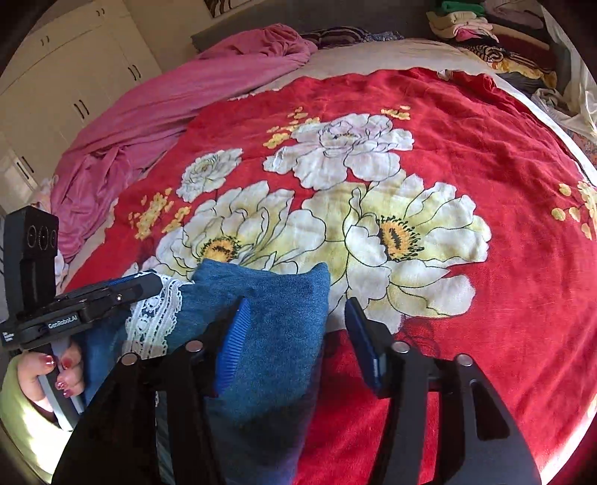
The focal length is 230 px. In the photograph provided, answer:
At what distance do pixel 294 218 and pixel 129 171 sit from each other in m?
0.58

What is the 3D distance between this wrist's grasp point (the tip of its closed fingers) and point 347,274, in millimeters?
42

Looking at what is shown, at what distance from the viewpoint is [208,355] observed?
7.2 cm

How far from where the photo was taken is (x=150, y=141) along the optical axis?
0.54 m

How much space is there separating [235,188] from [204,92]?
22.18 inches

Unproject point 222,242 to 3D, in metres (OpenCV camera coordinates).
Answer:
(-0.068, -0.002, 0.202)

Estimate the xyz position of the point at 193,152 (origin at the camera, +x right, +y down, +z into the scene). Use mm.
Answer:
(-213, -193, 413)

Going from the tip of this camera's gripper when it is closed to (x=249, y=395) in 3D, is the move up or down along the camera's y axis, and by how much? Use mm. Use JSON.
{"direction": "down", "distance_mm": 41}

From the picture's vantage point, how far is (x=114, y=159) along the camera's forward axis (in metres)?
0.48

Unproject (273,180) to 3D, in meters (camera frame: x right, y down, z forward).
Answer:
(-0.024, -0.068, 0.230)

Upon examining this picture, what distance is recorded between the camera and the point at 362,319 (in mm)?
94

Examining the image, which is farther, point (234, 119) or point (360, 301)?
point (234, 119)

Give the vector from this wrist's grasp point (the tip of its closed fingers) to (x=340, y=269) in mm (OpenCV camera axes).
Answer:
(29, -20, 23)

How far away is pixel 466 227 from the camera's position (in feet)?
0.45

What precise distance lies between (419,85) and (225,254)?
410mm

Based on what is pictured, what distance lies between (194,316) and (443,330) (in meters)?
0.15

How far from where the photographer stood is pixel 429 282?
0.12 meters

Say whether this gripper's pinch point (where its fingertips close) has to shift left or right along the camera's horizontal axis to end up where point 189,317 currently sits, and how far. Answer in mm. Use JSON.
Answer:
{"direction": "left", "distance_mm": 71}

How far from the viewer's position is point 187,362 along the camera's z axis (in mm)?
64

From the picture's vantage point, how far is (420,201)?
0.541 feet

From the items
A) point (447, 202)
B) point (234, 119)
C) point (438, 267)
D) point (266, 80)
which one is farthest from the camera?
point (266, 80)

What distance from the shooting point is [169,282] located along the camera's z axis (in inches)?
5.84

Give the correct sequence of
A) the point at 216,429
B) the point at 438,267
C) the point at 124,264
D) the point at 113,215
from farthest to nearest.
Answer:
the point at 113,215
the point at 124,264
the point at 438,267
the point at 216,429

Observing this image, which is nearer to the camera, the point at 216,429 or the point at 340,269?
the point at 216,429

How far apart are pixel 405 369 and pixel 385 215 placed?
0.13 metres

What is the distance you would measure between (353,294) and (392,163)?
137mm

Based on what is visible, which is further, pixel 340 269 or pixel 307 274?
pixel 340 269
